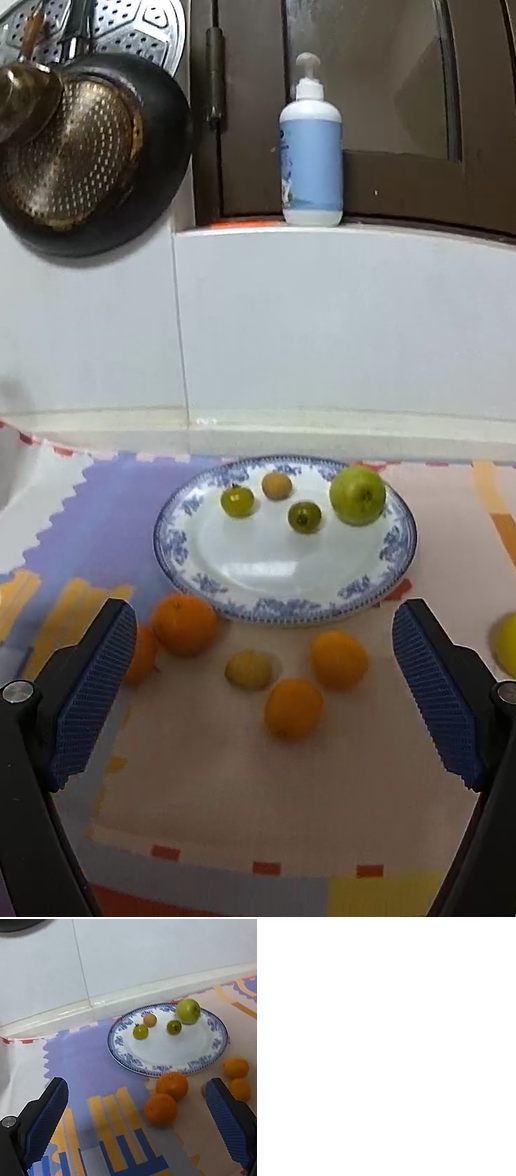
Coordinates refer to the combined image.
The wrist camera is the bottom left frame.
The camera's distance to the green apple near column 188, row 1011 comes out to fifteen inches.
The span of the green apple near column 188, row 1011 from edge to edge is two inches.
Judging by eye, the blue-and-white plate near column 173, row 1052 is thirteen inches from the camera.
